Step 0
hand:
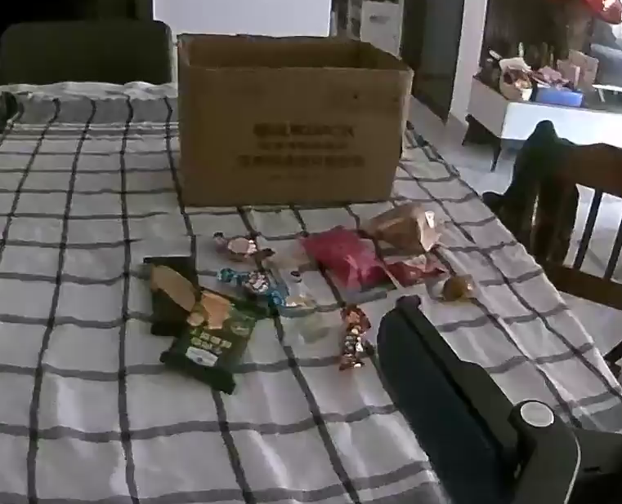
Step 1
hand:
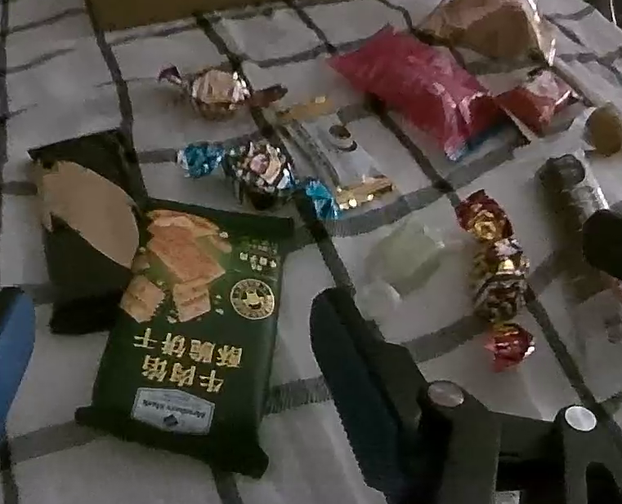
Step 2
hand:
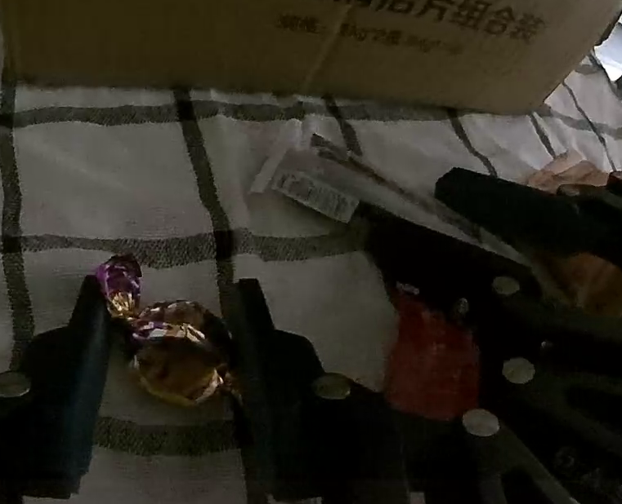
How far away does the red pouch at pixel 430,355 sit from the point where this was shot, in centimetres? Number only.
13.4
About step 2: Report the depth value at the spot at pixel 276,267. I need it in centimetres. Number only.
14.3
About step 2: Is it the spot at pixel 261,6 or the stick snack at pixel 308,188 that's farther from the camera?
stick snack at pixel 308,188
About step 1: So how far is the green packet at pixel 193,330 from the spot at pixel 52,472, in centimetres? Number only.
5.9
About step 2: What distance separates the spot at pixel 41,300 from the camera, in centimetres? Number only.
11.3
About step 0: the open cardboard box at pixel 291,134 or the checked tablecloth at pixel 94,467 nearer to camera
checked tablecloth
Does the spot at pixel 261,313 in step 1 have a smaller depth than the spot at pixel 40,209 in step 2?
no
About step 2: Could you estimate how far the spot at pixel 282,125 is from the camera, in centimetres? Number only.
16.7
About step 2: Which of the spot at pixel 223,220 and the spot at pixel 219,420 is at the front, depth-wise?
spot at pixel 219,420
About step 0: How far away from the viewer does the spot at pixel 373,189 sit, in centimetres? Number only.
54.4
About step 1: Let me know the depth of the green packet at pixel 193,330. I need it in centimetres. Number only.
13.8
